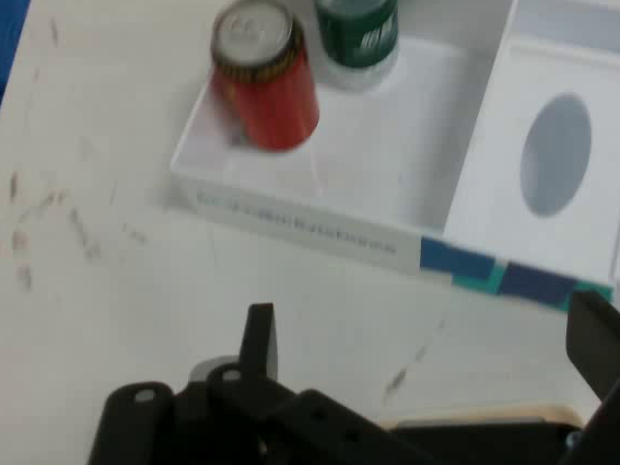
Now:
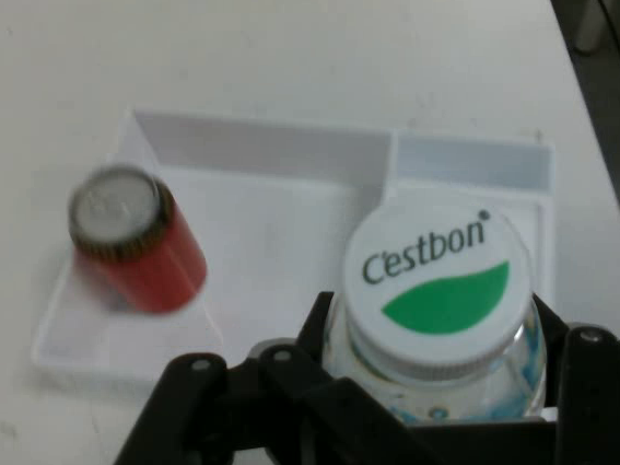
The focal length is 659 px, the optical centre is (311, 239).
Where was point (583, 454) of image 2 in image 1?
on the gripper
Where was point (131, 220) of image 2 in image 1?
[266, 46]
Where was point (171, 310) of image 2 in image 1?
[283, 150]
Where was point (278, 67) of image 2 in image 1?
out of view
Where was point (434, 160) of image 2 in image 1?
[553, 21]
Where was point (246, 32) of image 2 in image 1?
out of view
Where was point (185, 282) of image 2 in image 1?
[299, 124]
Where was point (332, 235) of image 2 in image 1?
[441, 94]
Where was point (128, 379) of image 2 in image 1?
[249, 193]
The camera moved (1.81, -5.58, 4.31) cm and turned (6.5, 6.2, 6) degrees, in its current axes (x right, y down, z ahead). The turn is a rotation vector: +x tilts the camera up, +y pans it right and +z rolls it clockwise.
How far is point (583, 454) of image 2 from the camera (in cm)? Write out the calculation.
Match in image 1: it moves with the camera, so can't triangulate
Depth ≈ 9.8 cm
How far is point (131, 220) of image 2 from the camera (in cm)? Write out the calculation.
Match in image 1: (266, 46)
Lens distortion: small
With the camera's turn undone = (266, 46) rotated by (-6.5, -6.2, -6) degrees = (180, 132)
Disparity in y = 132 - 220 = -88 px
Pixels from centre = 132 - 239 = -107 px
Depth = (focal length × move down - pixels from centre × move ahead) / disparity = (659 × (-5.58) - (-107) × 4.31) / (-88) = (-3677.22 - (-461.17)) / (-88) = -3216.05 / (-88) = 36.5 cm
